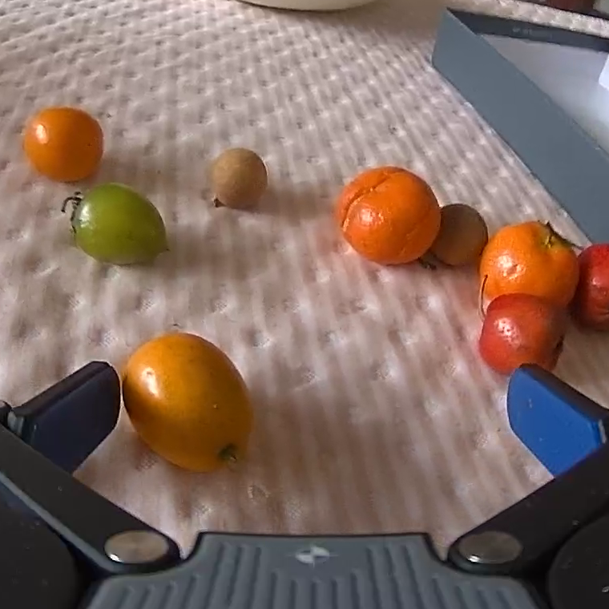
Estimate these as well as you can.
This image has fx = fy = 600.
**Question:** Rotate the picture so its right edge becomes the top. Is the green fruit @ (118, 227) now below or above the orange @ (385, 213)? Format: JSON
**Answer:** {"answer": "below"}

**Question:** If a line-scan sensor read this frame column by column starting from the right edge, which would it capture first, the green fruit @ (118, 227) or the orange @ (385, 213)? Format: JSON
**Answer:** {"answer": "the orange"}

